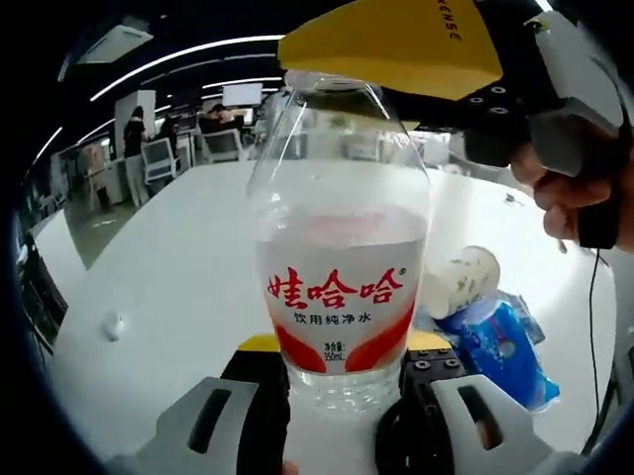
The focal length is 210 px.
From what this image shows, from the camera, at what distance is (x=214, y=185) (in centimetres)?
53.5

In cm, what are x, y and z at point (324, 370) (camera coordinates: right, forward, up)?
(-0.5, 7.0, -4.9)

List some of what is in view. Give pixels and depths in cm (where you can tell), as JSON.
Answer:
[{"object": "tipped paper cup", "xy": [462, 281], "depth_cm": 17.6}, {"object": "white table", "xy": [169, 286], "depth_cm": 21.2}, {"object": "blue packet", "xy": [500, 346], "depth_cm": 14.7}, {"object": "small white scrap", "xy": [112, 325]}]

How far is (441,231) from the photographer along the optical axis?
41.2 cm

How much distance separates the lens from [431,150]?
192.2 cm

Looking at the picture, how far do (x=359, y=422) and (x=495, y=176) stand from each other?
258.6 cm

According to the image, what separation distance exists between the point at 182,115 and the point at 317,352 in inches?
156.47

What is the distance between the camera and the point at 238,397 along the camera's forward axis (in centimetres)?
5.0

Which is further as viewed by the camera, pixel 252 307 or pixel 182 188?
pixel 182 188

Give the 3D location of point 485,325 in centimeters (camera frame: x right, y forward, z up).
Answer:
(16.3, 17.5, -8.9)

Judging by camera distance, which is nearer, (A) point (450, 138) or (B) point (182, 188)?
(B) point (182, 188)

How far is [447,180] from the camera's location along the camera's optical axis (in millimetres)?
871

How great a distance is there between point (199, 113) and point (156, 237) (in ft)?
11.15

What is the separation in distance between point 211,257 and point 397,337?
29.3cm

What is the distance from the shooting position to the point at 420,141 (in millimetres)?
1527

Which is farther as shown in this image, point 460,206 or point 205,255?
point 460,206

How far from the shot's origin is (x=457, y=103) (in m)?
0.07

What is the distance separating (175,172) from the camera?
6.672ft
